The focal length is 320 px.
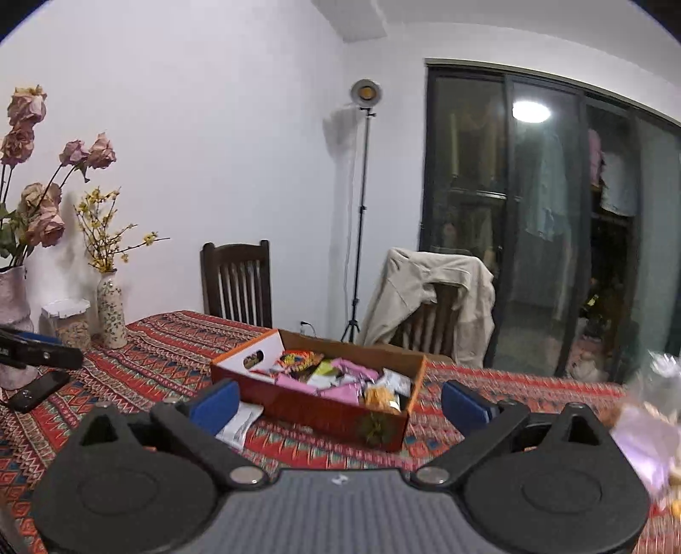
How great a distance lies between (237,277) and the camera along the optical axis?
4.018 feet

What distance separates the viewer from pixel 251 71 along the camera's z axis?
1.051 m

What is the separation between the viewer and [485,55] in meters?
1.484

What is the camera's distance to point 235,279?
121.1 centimetres

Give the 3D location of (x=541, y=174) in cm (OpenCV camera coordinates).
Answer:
(140.1, -93.2, 175.9)

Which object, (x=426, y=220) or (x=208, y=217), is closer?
(x=208, y=217)

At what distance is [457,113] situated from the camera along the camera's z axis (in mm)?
1781

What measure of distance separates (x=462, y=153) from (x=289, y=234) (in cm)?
129.9

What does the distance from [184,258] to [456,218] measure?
171.3cm

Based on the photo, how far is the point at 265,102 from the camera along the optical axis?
1197mm

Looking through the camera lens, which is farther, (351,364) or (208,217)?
(208,217)

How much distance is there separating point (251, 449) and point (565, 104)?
8.466 ft

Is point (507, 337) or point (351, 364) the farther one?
point (507, 337)

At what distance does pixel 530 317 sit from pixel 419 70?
6.381 feet

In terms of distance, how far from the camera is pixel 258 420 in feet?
1.506

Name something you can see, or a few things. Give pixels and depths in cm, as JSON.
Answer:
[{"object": "chair", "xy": [444, 319], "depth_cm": 134.4}]

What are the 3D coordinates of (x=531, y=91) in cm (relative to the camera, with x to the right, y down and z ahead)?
(132.5, -150.7, 152.4)

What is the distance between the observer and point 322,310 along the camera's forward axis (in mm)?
2156
